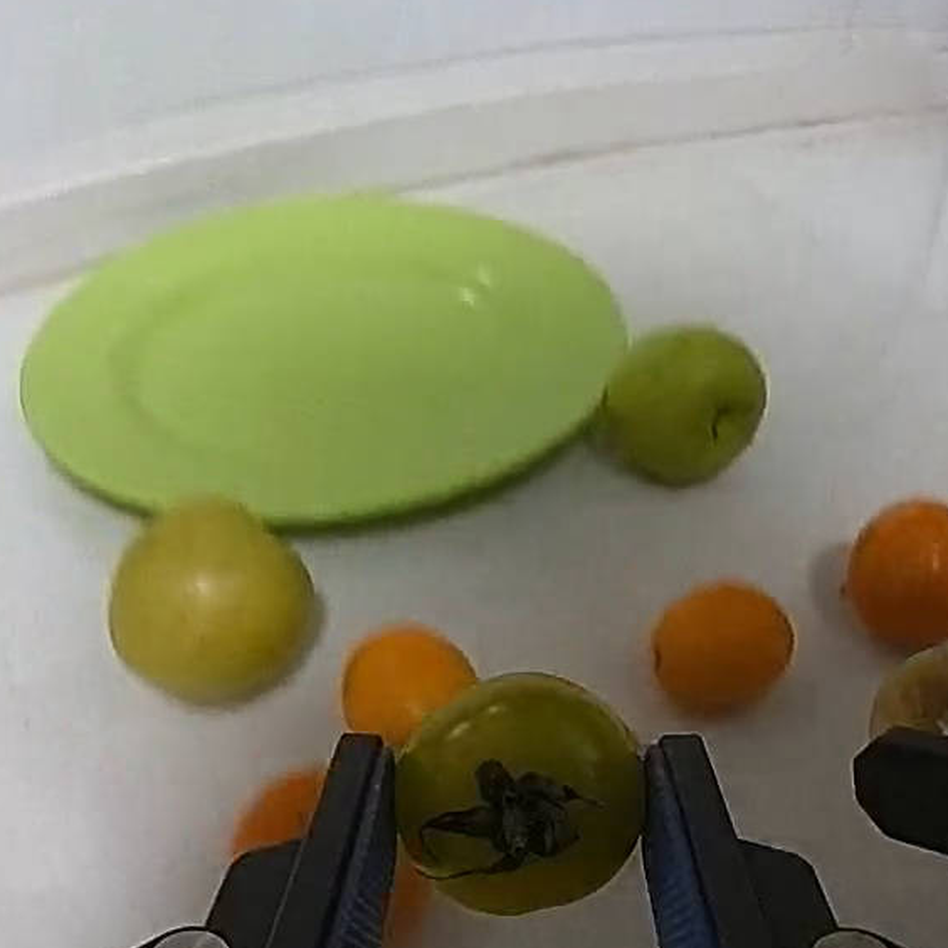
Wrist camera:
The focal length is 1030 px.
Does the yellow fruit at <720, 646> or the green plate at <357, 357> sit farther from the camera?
The more distant is the green plate.
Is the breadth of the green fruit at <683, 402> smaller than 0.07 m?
Yes
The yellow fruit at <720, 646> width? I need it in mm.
Somewhere near 36 mm.
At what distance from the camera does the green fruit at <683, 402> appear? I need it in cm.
That's 30.6 cm.
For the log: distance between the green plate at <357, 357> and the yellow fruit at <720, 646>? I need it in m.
approx 0.194 m
